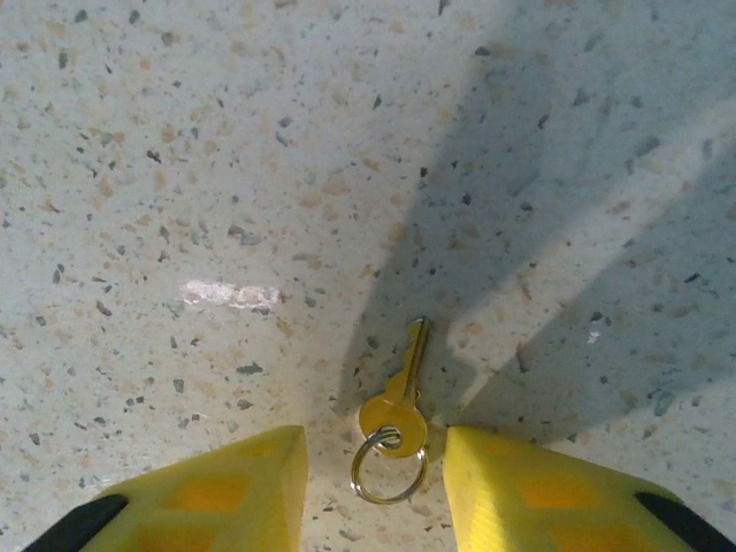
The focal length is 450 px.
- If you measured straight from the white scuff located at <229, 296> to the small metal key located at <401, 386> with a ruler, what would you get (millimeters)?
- roughly 38 mm
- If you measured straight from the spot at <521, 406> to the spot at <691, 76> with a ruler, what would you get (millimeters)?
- roughly 61 mm
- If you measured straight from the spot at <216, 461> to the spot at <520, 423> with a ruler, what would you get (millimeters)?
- roughly 57 mm
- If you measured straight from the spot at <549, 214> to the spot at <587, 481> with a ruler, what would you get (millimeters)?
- roughly 42 mm
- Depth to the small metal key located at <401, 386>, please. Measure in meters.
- roughly 0.09 m
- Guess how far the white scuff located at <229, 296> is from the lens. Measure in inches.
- roughly 4 in
